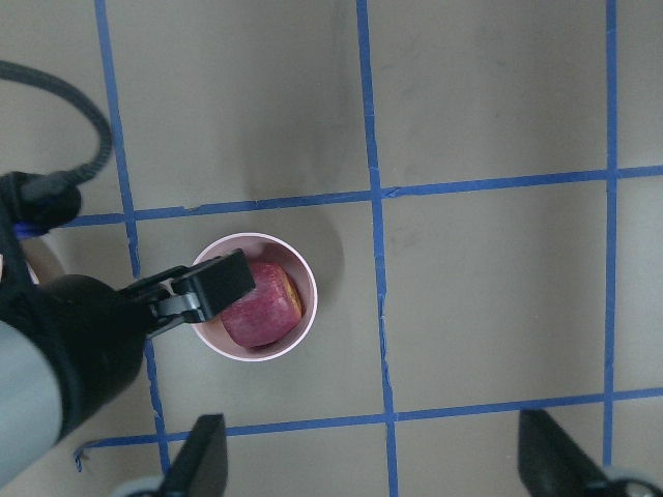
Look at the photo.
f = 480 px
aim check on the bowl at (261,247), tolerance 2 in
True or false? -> False.
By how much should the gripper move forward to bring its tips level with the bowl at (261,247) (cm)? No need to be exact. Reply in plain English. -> Measured along the approach axis, the fingertips are short of the bowl at (261,247) by 30 cm.
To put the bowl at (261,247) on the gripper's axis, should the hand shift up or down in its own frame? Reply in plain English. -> To aim directly at the bowl at (261,247), the end effector must shift, in its own frame, up.
